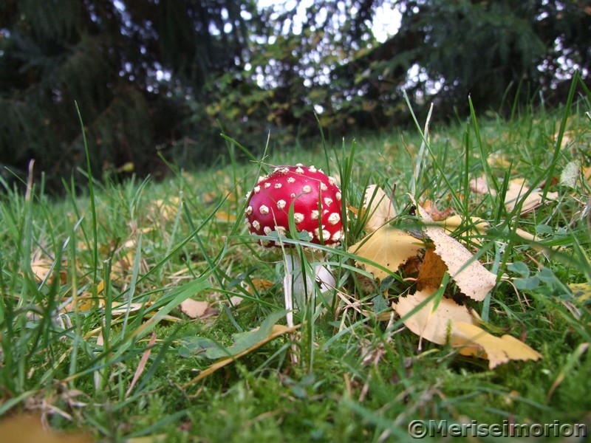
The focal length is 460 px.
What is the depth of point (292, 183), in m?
0.244
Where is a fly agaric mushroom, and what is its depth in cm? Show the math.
Pixel: (306, 218)
Edge pixels: (292, 167), (292, 325)
Size in pixels = 325 − 167 = 158 px
Physical size ≈ 8.5 cm
Depth = focal length × physical size ÷ size in pixels = 460 × 8.5 ÷ 158 = 24.7 cm
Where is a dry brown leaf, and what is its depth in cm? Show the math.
Pixel: (459, 329)
Edge pixels: (397, 303), (538, 359)
Size in pixels = √((538 − 397)² + (359 − 303)²) = 152 px
Physical size ≈ 6.2 cm
Depth = focal length × physical size ÷ size in pixels = 460 × 6.2 ÷ 152 = 18.8 cm
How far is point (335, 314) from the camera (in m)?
0.227
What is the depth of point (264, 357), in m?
0.199
